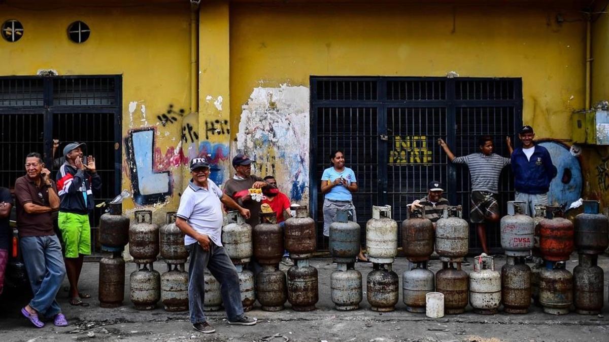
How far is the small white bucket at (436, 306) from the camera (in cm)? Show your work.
Opposite edges: (434, 291), (434, 318)
Real span ~ 29.8 cm
Span in pixels = 318 - 291 = 27 px
Focal length ~ 780 px
Depth = focal length * real span / span in pixels = 780 * 29.8 / 27 = 860.9 cm
